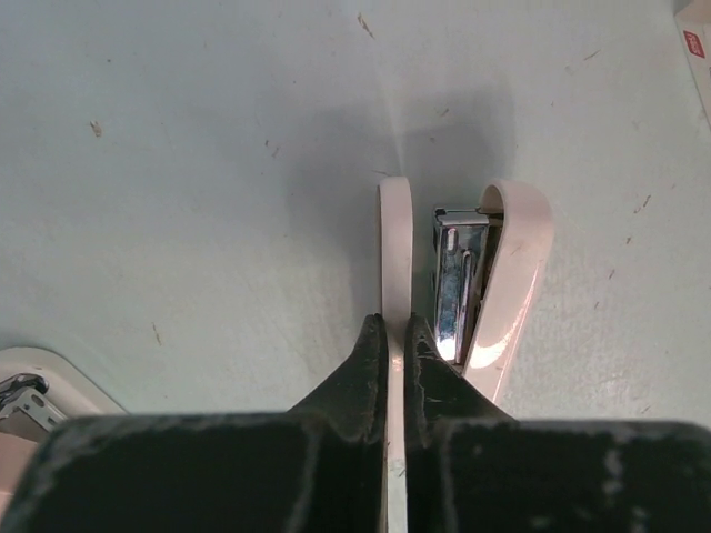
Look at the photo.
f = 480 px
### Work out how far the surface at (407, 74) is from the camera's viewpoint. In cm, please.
13.4 centimetres

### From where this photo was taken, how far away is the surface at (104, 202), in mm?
140 millimetres

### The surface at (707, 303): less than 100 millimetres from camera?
no

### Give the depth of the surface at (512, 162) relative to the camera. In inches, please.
6.0 inches

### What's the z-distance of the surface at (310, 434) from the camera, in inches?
1.3 inches

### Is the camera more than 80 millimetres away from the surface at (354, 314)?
yes

